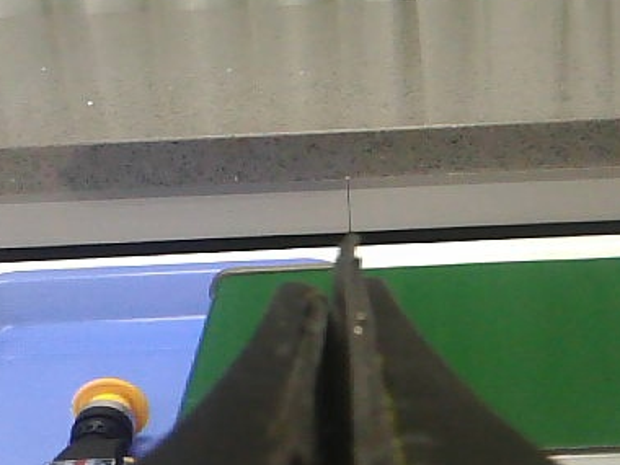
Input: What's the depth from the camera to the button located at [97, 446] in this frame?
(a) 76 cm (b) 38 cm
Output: (b)
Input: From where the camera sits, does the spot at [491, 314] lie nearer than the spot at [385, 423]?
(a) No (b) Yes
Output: (a)
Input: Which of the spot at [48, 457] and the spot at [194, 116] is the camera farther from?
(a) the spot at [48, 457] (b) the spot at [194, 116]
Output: (b)
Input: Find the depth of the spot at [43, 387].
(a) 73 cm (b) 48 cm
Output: (b)
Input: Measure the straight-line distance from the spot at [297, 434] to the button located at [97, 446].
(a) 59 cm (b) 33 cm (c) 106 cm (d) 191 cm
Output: (b)
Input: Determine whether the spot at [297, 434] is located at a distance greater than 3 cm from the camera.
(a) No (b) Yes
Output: (b)
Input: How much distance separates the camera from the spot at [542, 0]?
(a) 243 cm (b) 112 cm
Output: (b)
